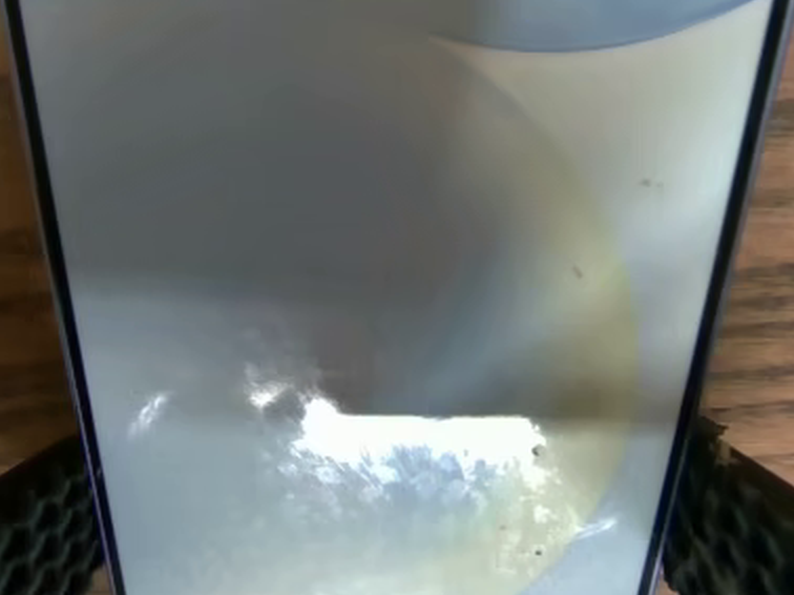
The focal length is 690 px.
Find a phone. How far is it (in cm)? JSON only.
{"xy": [395, 64], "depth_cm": 6.7}
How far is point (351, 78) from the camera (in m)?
0.07
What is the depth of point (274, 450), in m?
0.09
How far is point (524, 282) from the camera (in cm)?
7.7
